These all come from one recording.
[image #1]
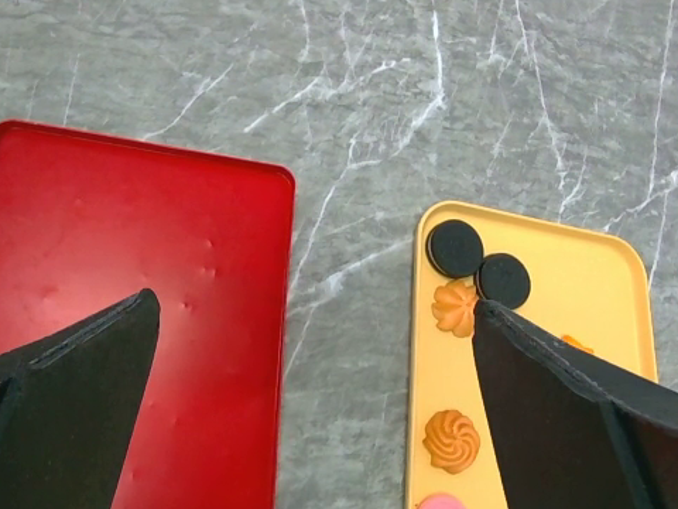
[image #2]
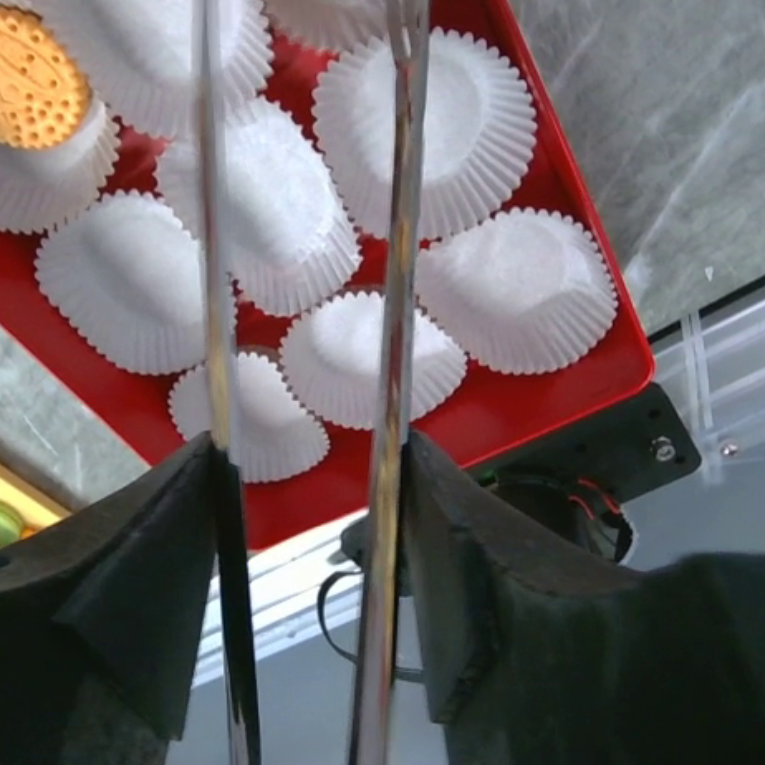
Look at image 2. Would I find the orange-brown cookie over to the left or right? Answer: left
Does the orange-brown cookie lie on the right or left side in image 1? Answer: right
